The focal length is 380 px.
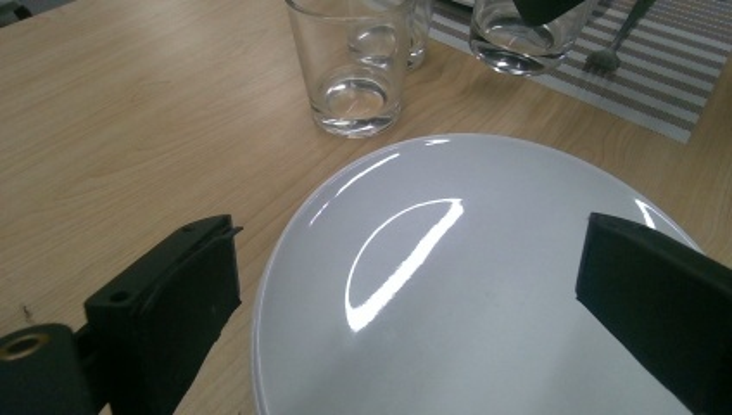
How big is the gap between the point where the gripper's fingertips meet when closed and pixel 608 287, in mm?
55

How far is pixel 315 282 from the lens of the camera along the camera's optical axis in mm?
174

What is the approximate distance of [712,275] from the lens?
0.065m

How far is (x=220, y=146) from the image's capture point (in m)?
0.249

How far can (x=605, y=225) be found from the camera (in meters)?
0.086

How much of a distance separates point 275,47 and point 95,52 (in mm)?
152

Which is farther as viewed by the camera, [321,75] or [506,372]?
[321,75]

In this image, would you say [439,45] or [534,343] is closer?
[534,343]

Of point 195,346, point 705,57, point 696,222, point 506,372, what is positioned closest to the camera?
point 195,346

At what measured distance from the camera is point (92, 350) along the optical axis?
0.056 metres

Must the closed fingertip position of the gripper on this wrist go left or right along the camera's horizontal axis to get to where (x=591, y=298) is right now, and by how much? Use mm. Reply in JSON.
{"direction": "right", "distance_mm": 46}

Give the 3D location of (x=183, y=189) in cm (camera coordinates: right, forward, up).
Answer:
(-11.2, 22.7, 1.1)

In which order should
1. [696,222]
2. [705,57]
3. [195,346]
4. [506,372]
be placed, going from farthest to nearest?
[705,57] > [696,222] > [506,372] > [195,346]

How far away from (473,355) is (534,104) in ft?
0.627

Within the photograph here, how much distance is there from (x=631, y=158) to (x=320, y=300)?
21.6cm

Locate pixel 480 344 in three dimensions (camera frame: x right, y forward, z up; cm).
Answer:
(5.0, 16.5, -6.1)

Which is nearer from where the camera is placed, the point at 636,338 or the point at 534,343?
the point at 636,338

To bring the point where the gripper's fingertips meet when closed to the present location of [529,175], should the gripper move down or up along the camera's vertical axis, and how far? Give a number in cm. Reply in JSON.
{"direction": "up", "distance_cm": 2.5}

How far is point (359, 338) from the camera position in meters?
0.165

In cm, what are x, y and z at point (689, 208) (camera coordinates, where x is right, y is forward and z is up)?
(18.7, 21.6, -0.1)

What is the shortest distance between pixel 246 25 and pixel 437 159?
0.240m

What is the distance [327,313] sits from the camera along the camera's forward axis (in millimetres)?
169

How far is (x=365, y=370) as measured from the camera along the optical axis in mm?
157

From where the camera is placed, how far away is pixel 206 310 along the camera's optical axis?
0.075 meters

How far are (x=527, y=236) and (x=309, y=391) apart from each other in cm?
13.0

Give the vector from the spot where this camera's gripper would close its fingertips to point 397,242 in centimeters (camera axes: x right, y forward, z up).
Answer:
(0.6, 8.0, -1.1)

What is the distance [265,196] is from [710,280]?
20.1cm
